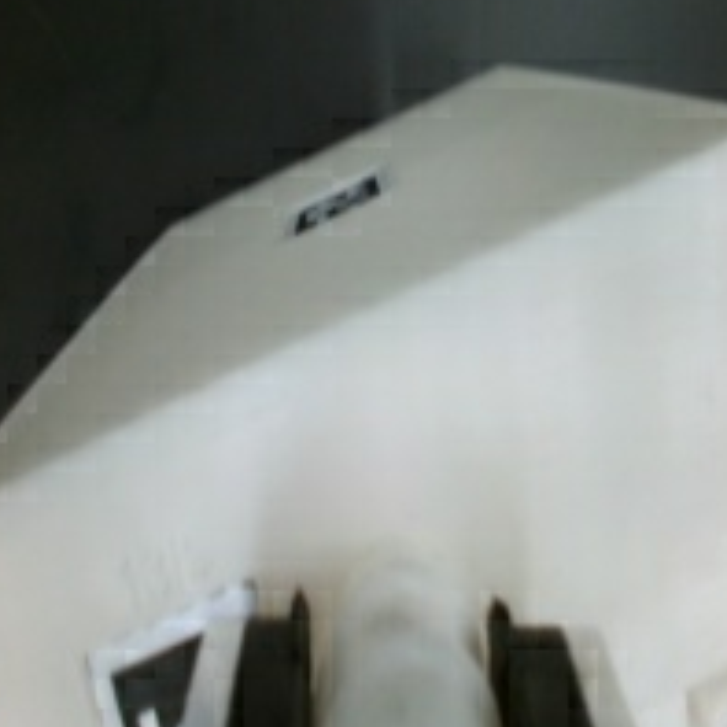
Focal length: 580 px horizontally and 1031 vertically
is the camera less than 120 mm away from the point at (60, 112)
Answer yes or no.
no
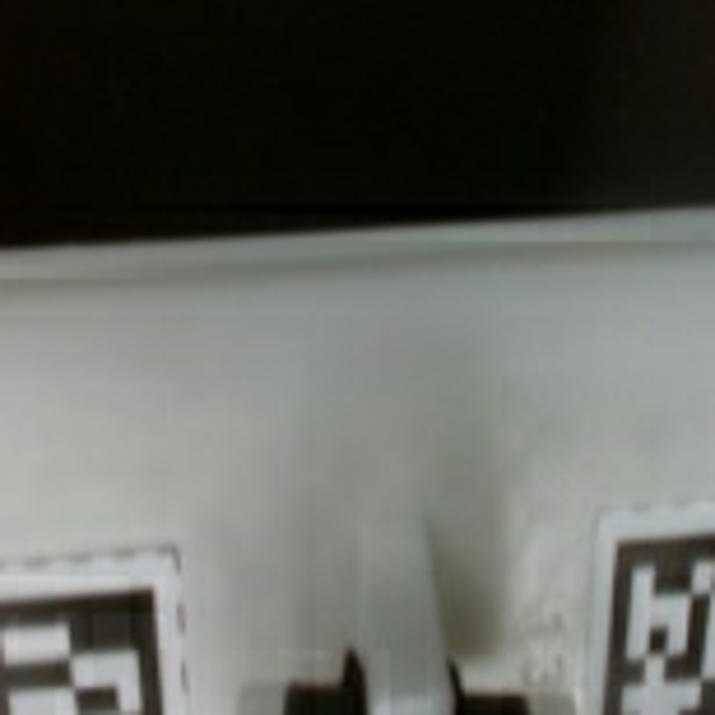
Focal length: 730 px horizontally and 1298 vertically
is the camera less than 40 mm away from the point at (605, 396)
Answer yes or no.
no
